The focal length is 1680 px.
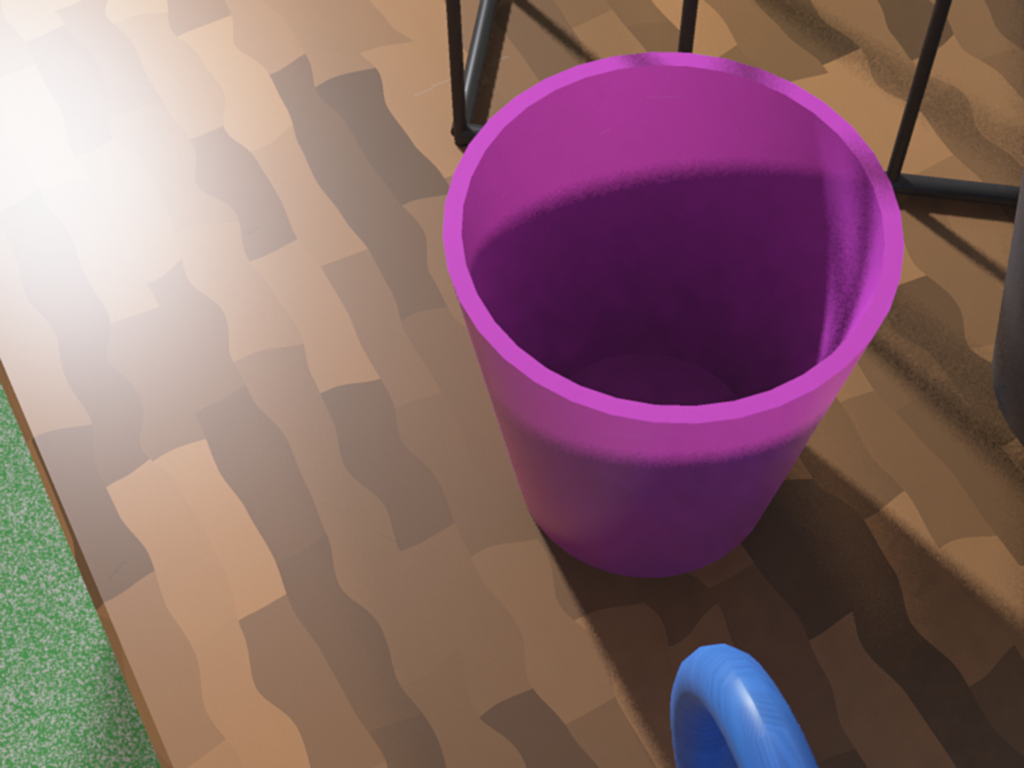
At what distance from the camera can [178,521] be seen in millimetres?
330

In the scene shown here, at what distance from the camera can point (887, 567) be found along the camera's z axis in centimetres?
32.3

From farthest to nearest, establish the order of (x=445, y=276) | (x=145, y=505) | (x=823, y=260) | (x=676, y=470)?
(x=445, y=276), (x=145, y=505), (x=823, y=260), (x=676, y=470)

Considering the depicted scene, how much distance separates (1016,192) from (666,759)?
149mm

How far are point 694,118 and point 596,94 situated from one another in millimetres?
19

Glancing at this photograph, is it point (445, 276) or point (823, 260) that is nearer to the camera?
point (823, 260)

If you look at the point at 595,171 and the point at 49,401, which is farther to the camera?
the point at 49,401

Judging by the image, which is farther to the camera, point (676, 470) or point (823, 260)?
point (823, 260)

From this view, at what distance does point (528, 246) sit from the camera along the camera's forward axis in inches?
11.98

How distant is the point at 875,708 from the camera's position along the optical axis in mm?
308

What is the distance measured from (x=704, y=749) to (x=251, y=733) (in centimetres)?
9.0

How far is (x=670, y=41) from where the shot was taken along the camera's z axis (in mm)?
394

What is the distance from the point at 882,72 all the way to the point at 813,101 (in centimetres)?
11.5

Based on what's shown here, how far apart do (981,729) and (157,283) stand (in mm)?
190

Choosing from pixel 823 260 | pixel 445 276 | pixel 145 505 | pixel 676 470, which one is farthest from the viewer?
pixel 445 276

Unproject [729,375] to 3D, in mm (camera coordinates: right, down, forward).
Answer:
(44, -2, 338)

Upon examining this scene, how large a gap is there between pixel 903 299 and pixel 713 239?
0.201ft

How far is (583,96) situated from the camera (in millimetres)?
288

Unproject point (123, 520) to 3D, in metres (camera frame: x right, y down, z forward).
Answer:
(-0.076, 0.027, 0.330)

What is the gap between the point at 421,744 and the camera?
0.306 m

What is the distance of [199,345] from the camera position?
0.351 metres

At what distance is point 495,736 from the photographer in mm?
306

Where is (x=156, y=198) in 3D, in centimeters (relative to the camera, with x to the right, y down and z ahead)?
(-7.9, -4.1, 37.1)
